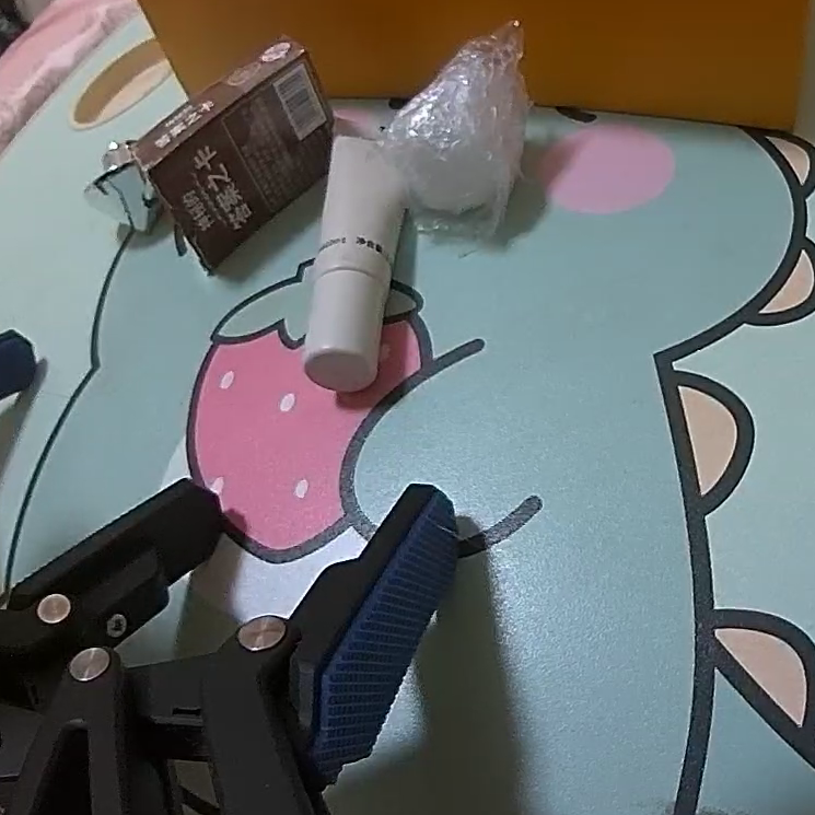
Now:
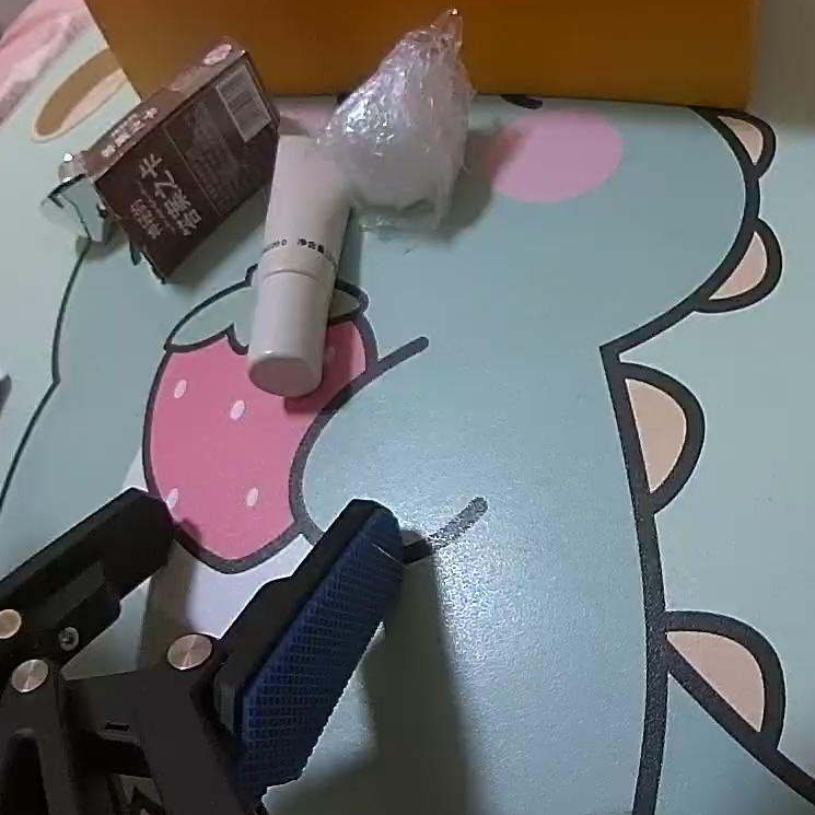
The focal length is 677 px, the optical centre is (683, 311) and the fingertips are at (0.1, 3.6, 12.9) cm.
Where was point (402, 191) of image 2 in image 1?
[460, 197]
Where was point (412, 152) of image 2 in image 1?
[475, 159]
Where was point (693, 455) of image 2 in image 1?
[742, 461]
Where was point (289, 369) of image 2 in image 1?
[346, 364]
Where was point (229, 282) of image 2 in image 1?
[279, 277]
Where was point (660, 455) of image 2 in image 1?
[711, 460]
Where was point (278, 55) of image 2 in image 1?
[333, 56]
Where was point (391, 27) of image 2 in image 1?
[450, 36]
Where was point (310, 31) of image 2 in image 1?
[366, 34]
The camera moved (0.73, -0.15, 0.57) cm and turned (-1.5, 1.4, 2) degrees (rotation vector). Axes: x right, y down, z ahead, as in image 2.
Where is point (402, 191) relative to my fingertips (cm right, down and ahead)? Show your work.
Same point in image 1: (460, 197)
Lens distortion: too large to triangulate
Depth ≈ 14.1 cm
Right of the camera ≈ -6.3 cm
Down from the camera ≈ -2.7 cm
From the fingertips = (right, down, depth) - fingertips = (-6.3, -2.7, 14.1) - (0.1, 3.6, 12.9) = (-6.4, -6.3, 1.2) cm
Between the fingers? no
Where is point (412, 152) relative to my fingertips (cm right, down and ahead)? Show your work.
Same point in image 1: (475, 159)
Lens distortion: too large to triangulate
Depth ≈ 13.5 cm
Right of the camera ≈ -5.8 cm
Down from the camera ≈ -3.4 cm
From the fingertips = (right, down, depth) - fingertips = (-5.8, -3.4, 13.5) - (0.1, 3.6, 12.9) = (-5.9, -7.0, 0.6) cm
Between the fingers? no
